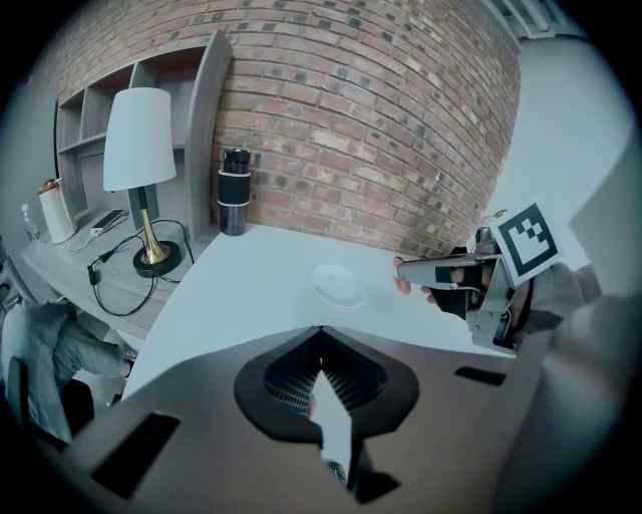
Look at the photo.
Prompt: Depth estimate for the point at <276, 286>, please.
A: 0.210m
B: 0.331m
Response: B

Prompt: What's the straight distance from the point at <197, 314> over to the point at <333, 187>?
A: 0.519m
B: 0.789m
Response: A

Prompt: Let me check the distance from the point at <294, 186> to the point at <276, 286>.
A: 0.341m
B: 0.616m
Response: A

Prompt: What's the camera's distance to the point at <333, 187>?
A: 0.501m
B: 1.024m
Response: A

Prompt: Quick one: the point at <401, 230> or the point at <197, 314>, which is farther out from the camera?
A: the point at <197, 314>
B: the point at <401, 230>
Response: B

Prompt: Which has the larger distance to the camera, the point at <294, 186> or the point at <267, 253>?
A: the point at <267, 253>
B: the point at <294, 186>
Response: B

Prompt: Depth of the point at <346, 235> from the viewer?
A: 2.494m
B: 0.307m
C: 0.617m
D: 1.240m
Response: C

